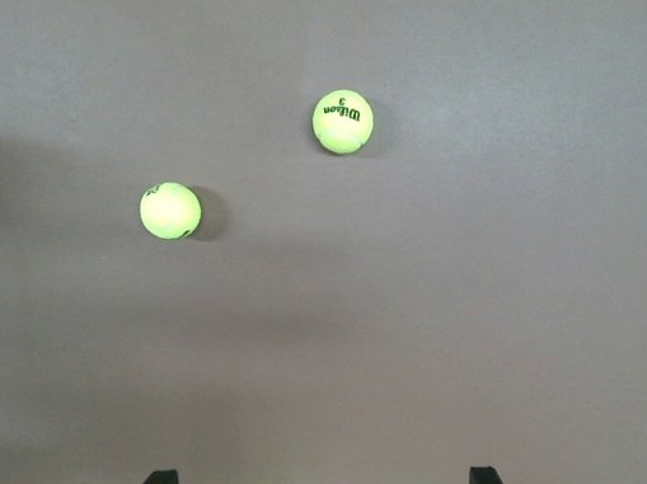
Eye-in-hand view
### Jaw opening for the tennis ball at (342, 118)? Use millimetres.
Approximately 66 millimeters

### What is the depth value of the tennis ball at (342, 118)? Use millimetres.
Approximately 533 millimeters

